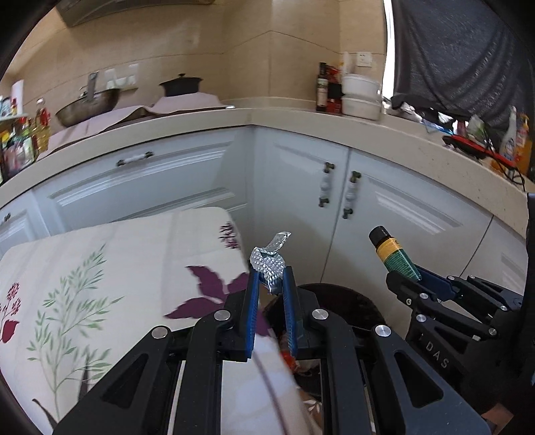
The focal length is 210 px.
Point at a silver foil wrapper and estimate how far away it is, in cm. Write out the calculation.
Pixel: (266, 260)
Edges: (249, 257), (285, 263)
Apparent span = sqrt((285 - 249)**2 + (263 - 257)**2) = 36 px
True span ~ 2.4 cm
Distance from the camera = focal length * true span / apparent span = 210 * 2.4 / 36 = 14.0 cm
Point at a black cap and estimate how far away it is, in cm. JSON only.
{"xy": [380, 234], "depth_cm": 17.5}
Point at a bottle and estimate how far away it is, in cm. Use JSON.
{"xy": [391, 253], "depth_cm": 15.7}
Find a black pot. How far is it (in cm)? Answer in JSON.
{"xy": [183, 85], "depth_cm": 64.5}
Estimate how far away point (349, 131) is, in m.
0.37
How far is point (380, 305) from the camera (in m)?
0.46
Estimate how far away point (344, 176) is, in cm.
44.9
